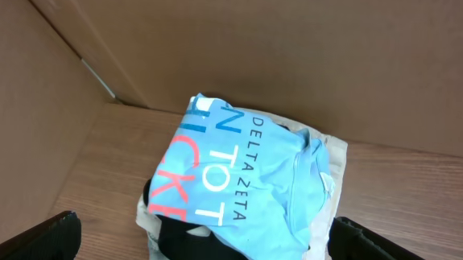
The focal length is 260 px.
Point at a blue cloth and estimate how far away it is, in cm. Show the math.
Position in the image: (238, 183)
Edges: (171, 144), (314, 215)
Size in the image = sqrt((314 - 171)^2 + (215 - 144)^2) = 160 px
True size: about 20.5 cm
Depth = focal length * true size / size in the image = 260 * 20.5 / 160 = 33.3 cm
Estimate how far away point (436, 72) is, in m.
0.305
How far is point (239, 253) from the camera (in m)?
0.324
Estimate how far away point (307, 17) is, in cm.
27.7
